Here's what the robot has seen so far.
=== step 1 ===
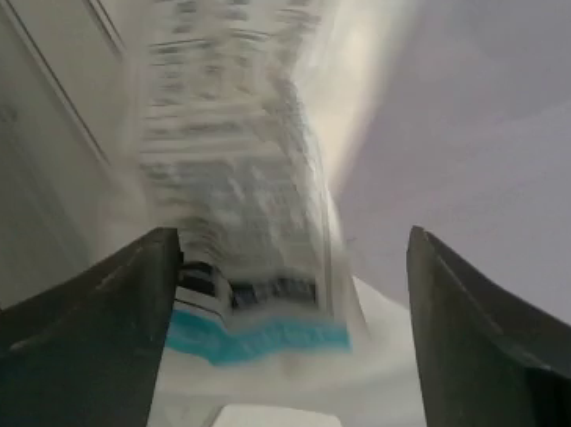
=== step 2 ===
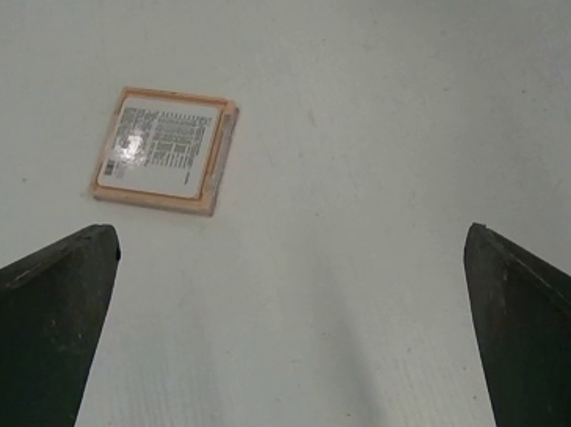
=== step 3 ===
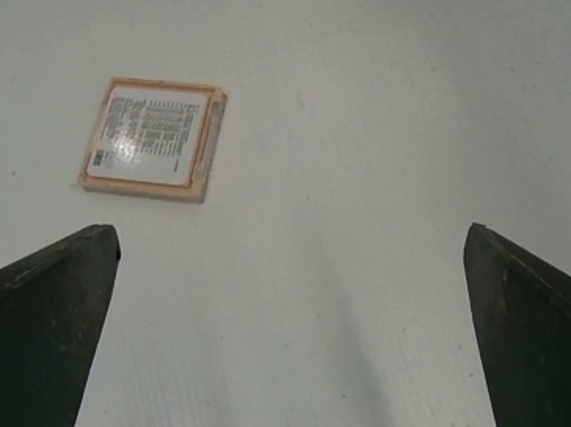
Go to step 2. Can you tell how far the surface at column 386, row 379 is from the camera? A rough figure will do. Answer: Looking through the camera, the surface at column 386, row 379 is about 308 mm away.
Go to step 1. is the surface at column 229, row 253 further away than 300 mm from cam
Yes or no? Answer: no
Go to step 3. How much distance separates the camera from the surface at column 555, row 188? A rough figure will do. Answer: Relative to the camera, the surface at column 555, row 188 sits at a depth of 326 mm.
